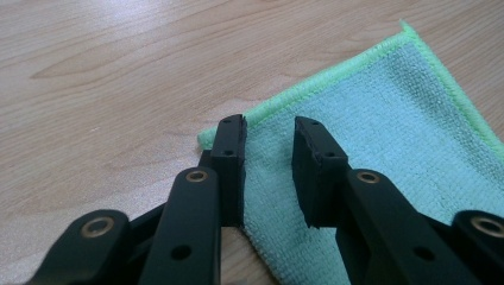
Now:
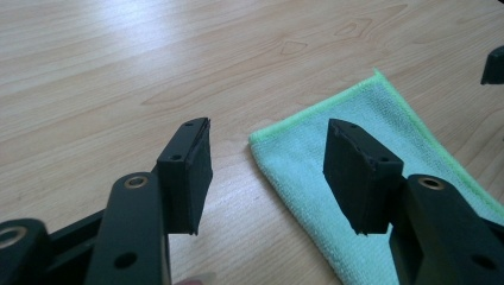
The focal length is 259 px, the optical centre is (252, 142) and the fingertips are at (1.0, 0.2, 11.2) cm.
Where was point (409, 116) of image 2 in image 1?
[454, 97]
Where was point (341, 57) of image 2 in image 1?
[348, 6]
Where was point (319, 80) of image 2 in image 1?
[315, 39]
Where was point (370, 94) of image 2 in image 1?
[394, 62]
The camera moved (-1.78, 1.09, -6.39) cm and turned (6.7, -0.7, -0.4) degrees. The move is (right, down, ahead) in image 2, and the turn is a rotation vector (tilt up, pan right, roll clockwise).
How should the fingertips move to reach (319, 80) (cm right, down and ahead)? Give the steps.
Same point in image 1: (315, 39)
Lens distortion: small
Without the rotation = (315, 39) rotated by (-6.7, 0.7, 0.4) degrees = (316, 73)
Parallax in y = 73 - 80 = -7 px, too small to triangulate
Depth by eye ~ 22.0 cm
Right of the camera = (x - centre x) * depth / focal length = (319 - 252) * 22.0 / 259 = 5.7 cm
Down from the camera = (y - centre y) * depth / focal length = (80 - 142) * 22.0 / 259 = -5.3 cm
From the fingertips = (right, down, depth) - fingertips = (5.7, -5.3, 22.0) - (1.0, 0.2, 11.2) = (4.7, -5.5, 10.8) cm
Between the fingers? no
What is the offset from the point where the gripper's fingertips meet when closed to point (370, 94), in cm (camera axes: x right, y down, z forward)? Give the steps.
Same point in image 1: (394, 62)
Lens distortion: small
Without the rotation = (394, 62) rotated by (-6.7, 0.7, 0.4) degrees = (394, 95)
Parallax in x = 394 - 370 = 24 px
Pixels from centre = 394 - 252 = 142 px
Depth = (focal length * move right - pixels from centre * move ahead) / parallax = (259 * (-1.78) - 142 * (-6.39)) / 24 = (-461.02 - (-907.38)) / 24 = 446.36 / 24 = 18.6 cm
Right of the camera = (x - centre x) * depth / focal length = (370 - 252) * 18.6 / 259 = 8.5 cm
Down from the camera = (y - centre y) * depth / focal length = (94 - 142) * 18.6 / 259 = -3.4 cm
From the fingertips = (right, down, depth) - fingertips = (8.5, -3.4, 18.6) - (1.0, 0.2, 11.2) = (7.5, -3.6, 7.4) cm
Between the fingers? no
